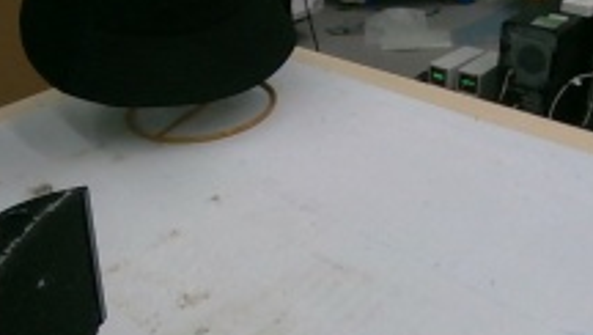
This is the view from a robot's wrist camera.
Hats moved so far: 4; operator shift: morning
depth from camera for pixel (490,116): 57.5 cm
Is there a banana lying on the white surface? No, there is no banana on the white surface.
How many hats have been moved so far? 4 hats
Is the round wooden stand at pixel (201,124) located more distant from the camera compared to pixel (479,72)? no
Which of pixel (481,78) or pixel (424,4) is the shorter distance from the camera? pixel (481,78)
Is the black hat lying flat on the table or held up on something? The black hat is held up on a stand with a ring-shaped base.
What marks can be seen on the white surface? It has scattered brownish smudges and scuffs.
